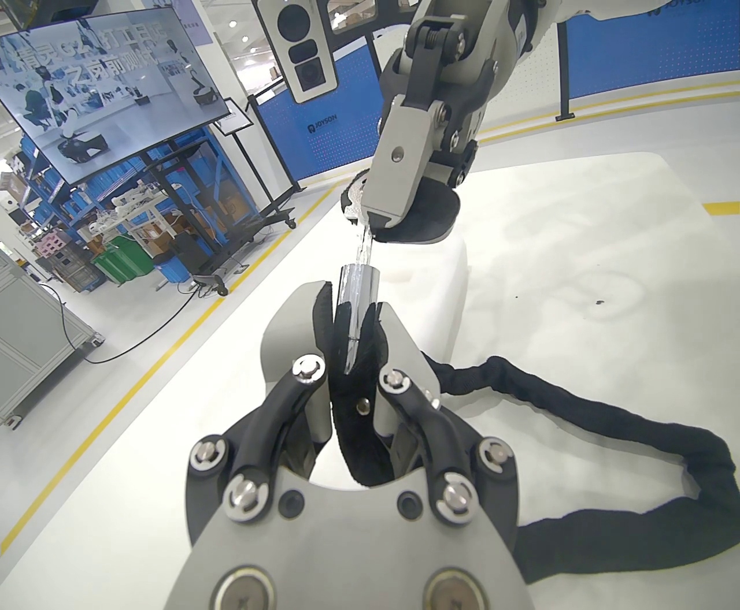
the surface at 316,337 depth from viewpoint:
101 mm
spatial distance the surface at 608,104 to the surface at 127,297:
5176 mm
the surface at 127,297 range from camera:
3229 mm
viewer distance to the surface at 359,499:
64 mm
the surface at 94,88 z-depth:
1549 mm
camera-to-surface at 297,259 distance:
519 mm
